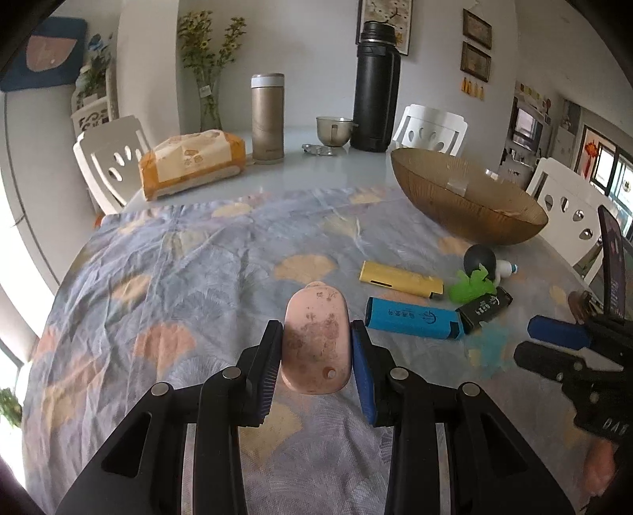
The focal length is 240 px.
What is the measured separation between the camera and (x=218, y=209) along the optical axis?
0.309 metres

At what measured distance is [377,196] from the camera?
1.190 ft

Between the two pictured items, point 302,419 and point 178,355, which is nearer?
point 302,419

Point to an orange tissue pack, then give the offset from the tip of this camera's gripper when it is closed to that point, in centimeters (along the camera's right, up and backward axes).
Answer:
(190, 163), offset (-20.8, 20.7, -21.8)

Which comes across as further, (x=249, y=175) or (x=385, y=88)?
(x=385, y=88)

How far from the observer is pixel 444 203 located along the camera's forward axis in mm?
236

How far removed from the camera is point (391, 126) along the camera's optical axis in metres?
0.558

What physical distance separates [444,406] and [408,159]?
39.6 centimetres

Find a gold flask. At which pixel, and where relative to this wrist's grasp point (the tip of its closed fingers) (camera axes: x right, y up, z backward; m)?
[268,117], offset (-0.092, 0.332, -0.291)

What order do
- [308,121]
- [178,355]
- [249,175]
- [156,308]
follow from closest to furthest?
1. [178,355]
2. [156,308]
3. [249,175]
4. [308,121]

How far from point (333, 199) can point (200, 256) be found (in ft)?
0.661

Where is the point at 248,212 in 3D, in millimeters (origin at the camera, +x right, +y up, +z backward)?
(-84, 68, -302)

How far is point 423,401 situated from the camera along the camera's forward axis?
63 mm

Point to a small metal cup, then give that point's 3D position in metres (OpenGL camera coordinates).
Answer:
[334,131], at (0.056, 0.355, -0.579)

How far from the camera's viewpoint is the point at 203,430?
0.165ft

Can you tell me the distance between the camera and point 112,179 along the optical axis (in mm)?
421

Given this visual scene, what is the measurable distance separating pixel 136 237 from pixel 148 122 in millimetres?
668

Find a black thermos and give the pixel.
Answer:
[374, 87]

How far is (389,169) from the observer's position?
0.500 m

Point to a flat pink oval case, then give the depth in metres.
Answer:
(317, 341), 0.112 metres

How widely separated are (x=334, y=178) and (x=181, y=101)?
26.58 inches

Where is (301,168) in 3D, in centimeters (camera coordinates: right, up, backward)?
(-2.4, 18.9, -45.6)
